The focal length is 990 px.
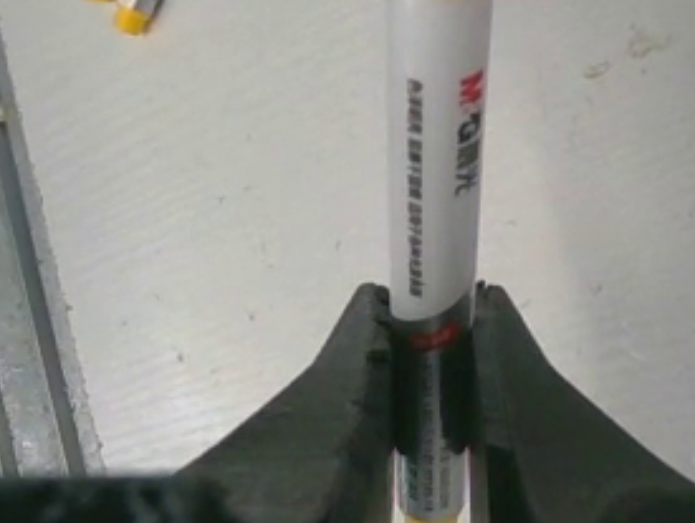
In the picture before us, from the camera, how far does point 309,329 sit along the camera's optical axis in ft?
0.936

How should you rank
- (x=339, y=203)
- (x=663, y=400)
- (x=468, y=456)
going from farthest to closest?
1. (x=339, y=203)
2. (x=663, y=400)
3. (x=468, y=456)

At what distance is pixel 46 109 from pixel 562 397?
0.883ft

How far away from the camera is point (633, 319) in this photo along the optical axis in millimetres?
239

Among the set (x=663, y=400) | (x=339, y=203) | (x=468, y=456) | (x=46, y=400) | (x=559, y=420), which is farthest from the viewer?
(x=46, y=400)

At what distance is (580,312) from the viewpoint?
0.806 feet

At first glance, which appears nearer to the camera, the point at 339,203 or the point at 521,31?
the point at 521,31

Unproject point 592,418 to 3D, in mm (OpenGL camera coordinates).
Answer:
(24, -15, -94)

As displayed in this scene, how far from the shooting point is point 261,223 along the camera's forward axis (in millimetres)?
292

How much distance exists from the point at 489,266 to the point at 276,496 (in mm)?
188

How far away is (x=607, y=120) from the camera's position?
24.0cm

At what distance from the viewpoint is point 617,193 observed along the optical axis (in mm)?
239

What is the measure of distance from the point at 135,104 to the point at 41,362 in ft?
0.308

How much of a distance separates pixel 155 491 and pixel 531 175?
22.2 centimetres

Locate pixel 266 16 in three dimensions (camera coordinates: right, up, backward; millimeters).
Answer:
(-23, 72, -288)

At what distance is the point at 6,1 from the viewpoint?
13.34 inches

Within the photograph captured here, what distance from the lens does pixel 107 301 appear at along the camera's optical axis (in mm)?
321

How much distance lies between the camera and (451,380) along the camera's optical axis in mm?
126

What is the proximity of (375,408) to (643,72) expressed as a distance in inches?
6.46

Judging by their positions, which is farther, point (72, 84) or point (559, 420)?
point (72, 84)

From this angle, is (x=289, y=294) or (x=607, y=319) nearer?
(x=607, y=319)

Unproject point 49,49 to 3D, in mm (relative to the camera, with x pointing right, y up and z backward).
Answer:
(-97, 70, -330)
